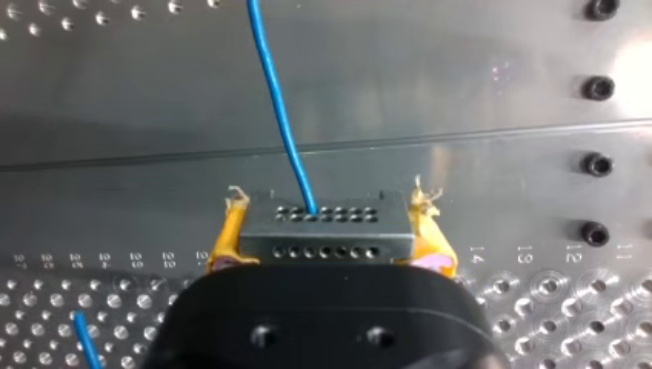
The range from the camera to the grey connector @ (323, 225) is 11.3 cm.
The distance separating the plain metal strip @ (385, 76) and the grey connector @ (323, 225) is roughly 11.1 cm.
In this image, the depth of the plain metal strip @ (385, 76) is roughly 20.3 cm.
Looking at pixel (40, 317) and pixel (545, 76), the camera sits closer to pixel (545, 76).
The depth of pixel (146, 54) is 22.5 cm.
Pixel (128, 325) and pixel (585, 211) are 24.7 cm apart.
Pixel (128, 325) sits 26.9 cm from the camera.
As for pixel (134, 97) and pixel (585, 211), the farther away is pixel (134, 97).
